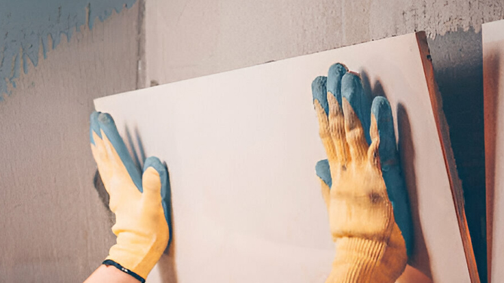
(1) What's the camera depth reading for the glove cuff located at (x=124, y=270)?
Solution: That's 72.3 cm.
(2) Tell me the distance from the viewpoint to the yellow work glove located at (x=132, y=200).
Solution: I'd say 74.1 cm.
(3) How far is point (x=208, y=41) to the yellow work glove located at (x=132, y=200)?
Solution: Around 23.0 cm.
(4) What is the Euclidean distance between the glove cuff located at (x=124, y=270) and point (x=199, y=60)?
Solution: Just about 28.5 cm.
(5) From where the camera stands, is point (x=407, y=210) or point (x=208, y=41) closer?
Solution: Closer: point (x=407, y=210)
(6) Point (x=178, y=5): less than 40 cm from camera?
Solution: no
